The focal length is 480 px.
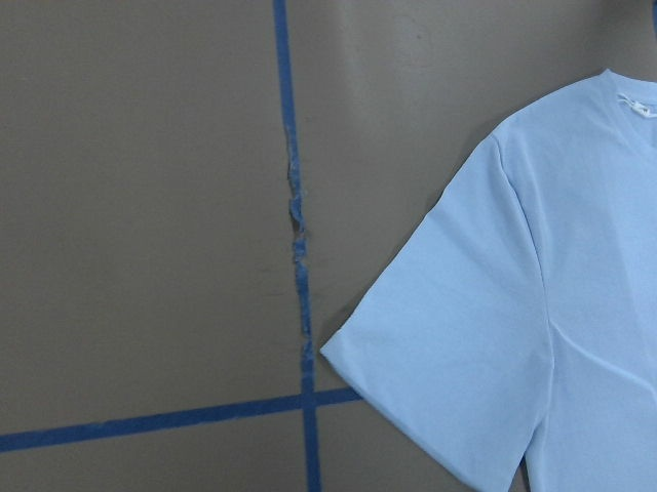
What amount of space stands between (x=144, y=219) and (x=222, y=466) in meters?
0.175

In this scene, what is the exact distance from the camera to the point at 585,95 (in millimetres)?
446

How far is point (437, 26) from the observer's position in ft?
1.373

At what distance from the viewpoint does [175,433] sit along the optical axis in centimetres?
31.2

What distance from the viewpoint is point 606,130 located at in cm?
44.6

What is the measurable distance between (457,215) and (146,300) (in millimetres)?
246

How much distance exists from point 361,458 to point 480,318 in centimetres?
14.1

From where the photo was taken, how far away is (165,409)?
0.313 m

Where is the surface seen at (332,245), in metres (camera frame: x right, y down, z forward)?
(0.002, -0.003, 0.361)

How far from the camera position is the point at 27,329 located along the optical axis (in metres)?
0.300

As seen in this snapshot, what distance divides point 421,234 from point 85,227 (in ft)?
0.801

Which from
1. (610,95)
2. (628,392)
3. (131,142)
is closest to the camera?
(131,142)

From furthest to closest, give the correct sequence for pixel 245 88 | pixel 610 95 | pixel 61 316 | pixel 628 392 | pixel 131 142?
1. pixel 610 95
2. pixel 628 392
3. pixel 245 88
4. pixel 131 142
5. pixel 61 316

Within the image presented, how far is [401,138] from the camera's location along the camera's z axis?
39.1 cm

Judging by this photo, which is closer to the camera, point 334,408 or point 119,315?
point 119,315

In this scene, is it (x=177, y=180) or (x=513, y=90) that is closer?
(x=177, y=180)

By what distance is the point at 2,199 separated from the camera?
1.015 ft

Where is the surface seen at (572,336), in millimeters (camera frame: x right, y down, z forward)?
(203, 74, 399)

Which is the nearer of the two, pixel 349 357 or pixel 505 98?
pixel 349 357

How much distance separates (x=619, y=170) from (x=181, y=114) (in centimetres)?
39.0

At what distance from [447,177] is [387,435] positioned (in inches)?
8.20

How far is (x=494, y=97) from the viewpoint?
42.2 centimetres

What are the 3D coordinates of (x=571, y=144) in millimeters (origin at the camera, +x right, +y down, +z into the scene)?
(220, -95, 433)
